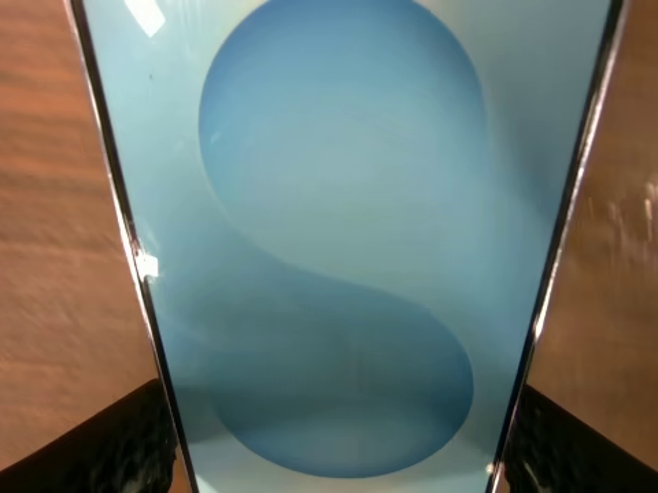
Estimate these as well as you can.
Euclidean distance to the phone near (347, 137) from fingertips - 5.8 cm.
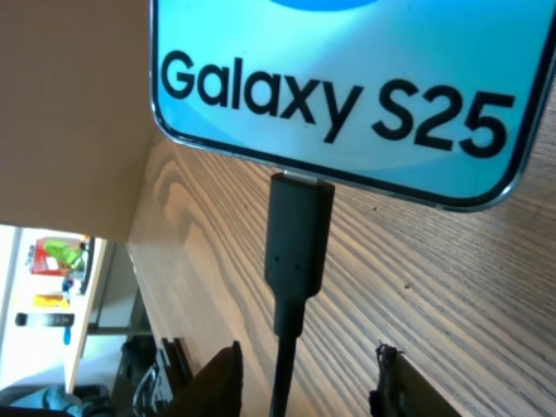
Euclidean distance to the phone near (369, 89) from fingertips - 6.4 cm.
